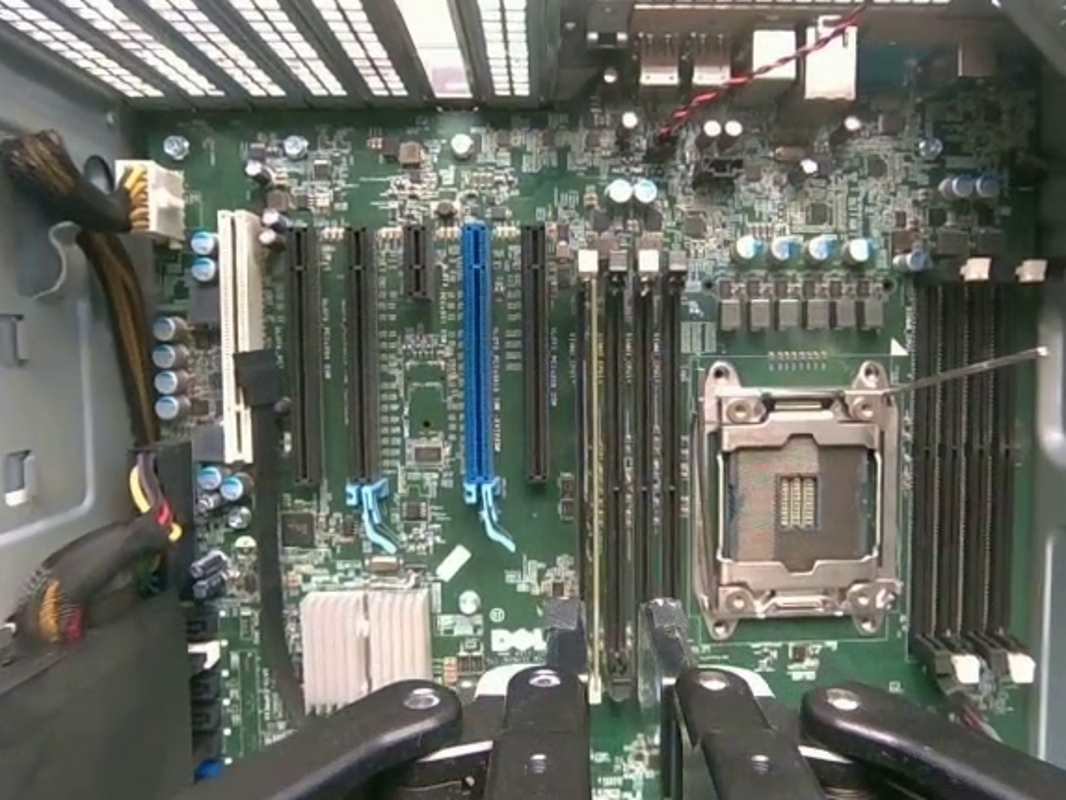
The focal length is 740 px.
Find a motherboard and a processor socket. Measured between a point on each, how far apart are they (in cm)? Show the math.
Motherboard: pixel (601, 363), depth ≈ 26.4 cm
Processor socket: pixel (795, 466), depth ≈ 26.7 cm
Difference in the image plane ≈ 8.0 cm
Depth difference = 26.7 − 26.4 = 0.3 cm
Total distance = √(difference in the image plane² + depth difference²) = √(8.0² + 0.3²) = 8.0 cm
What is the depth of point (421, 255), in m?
0.252
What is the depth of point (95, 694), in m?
0.193
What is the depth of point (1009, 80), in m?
0.267
